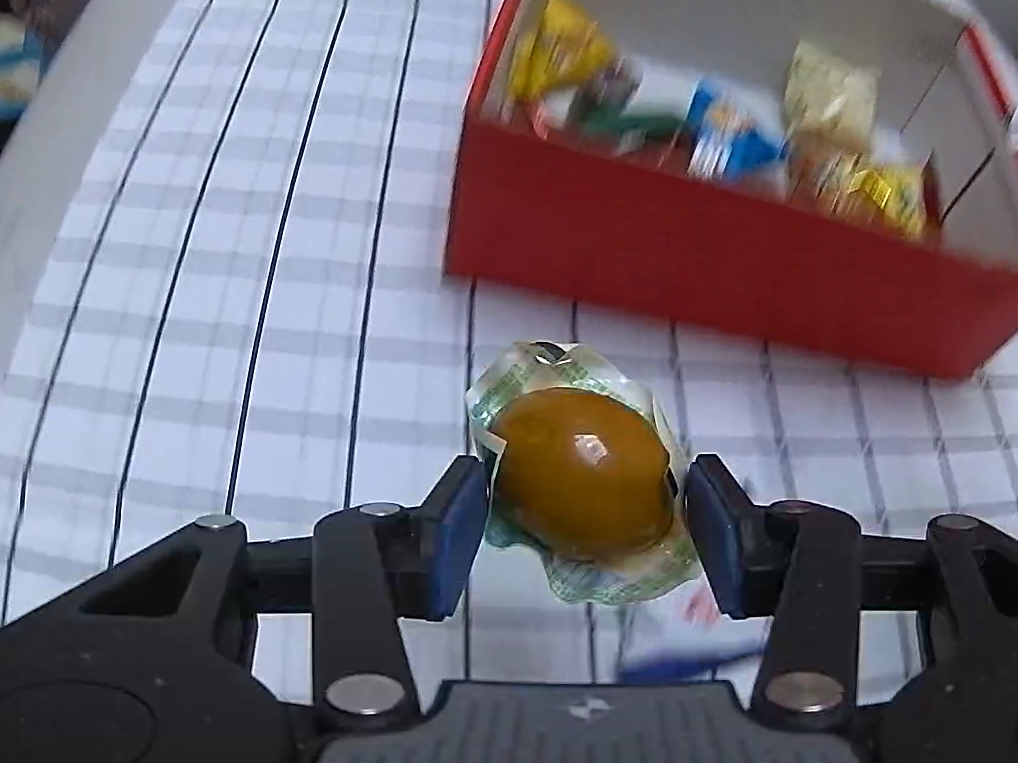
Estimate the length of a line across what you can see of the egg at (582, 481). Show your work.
Physical size ≈ 3.6 cm
Edges: (577, 389), (587, 559)
Size in pixels = √((587 − 577)² + (559 − 389)²) = 170 px
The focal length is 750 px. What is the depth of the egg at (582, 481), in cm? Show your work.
Depth = focal length × physical size / size in pixels = 750 × 3.6 / 170 = 15.9 cm
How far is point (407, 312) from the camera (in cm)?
33.4
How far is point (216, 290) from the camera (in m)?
0.317
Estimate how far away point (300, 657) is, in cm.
23.9
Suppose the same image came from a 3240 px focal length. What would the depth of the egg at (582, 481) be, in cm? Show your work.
Depth = focal length × physical size / size in pixels = 3240 × 3.6 / 170 = 68.6 cm
